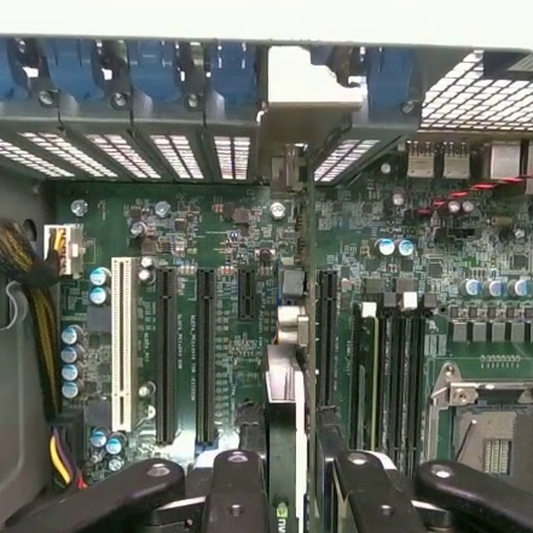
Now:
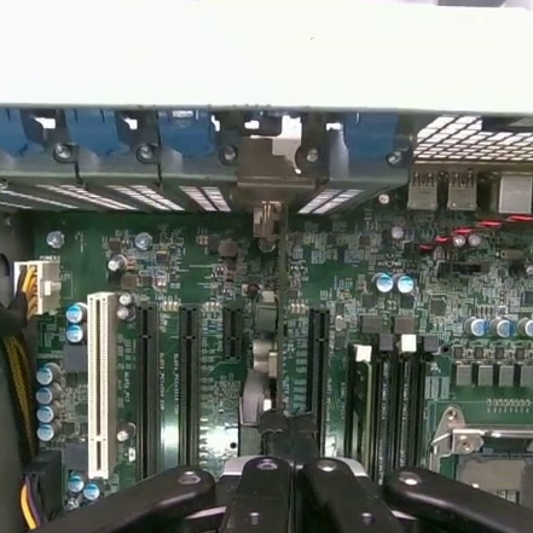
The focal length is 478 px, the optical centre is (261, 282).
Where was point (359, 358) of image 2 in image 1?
[365, 314]
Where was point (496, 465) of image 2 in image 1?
[490, 416]
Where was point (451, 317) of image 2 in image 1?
[447, 279]
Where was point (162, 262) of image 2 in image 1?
[180, 229]
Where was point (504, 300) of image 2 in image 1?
[495, 263]
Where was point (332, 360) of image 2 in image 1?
[339, 320]
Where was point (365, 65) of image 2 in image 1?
[396, 8]
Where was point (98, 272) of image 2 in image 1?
[119, 238]
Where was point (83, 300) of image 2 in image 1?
[106, 264]
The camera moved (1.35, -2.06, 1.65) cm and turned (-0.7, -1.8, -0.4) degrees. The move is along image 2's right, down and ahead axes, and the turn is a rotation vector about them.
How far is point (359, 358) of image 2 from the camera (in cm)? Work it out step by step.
Match in image 1: (365, 314)
Lens distortion: small
Corrected for the turn = (365, 314) rotated by (0.7, 1.8, 0.4) degrees = (381, 309)
Shift in y = 309 - 358 = -49 px
Pixels from centre = 309 - 282 = 27 px
Depth = (focal length · move down - pixels from centre · move ahead) / shift = (478 · (-2.06) - 27 · 1.65) / (-49) = (-984.68 - 44.55) / (-49) = -1029.23 / (-49) = 21.0 cm
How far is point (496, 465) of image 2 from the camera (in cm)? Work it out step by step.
Match in image 1: (490, 416)
Lens distortion: small
Corrected for the turn = (490, 416) rotated by (0.7, 1.8, 0.4) degrees = (507, 413)
Shift in y = 413 - 465 = -52 px
Pixels from centre = 413 - 282 = 131 px
Depth = (focal length · move down - pixels from centre · move ahead) / shift = (478 · (-2.06) - 131 · 1.65) / (-52) = (-984.68 - 216.15) / (-52) = -1200.83 / (-52) = 23.1 cm
